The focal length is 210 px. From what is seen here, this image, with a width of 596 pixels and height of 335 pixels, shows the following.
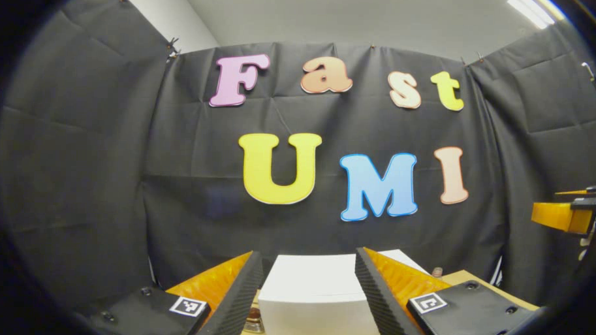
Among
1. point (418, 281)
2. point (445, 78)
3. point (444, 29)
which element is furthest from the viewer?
point (444, 29)

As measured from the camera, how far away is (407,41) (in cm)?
181.9

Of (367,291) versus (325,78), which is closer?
(367,291)

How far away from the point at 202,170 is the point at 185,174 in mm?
89

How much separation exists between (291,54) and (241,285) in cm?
117.0

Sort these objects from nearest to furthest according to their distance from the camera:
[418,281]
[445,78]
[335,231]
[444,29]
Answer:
1. [418,281]
2. [335,231]
3. [445,78]
4. [444,29]

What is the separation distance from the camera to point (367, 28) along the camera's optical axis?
1777 millimetres

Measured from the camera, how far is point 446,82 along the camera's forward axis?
926mm

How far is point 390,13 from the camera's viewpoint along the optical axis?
1500 millimetres

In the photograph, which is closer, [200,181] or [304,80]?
[200,181]

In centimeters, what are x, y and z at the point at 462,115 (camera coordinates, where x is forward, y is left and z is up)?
(88.5, -94.0, 32.4)

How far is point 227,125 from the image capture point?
880mm

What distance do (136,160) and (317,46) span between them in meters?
1.146

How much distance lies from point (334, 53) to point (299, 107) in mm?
451

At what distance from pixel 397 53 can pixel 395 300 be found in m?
1.345

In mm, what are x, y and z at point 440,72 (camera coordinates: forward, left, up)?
(940, -887, 664)

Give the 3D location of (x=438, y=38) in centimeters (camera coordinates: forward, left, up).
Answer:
(159.3, -167.4, 174.1)

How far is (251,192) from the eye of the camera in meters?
0.823

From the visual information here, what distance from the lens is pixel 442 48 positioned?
171.2 cm

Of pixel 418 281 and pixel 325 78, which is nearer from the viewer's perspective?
pixel 418 281

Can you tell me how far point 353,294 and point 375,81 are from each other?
40.69 inches

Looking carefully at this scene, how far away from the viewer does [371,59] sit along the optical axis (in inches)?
37.95

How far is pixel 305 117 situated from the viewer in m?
0.898
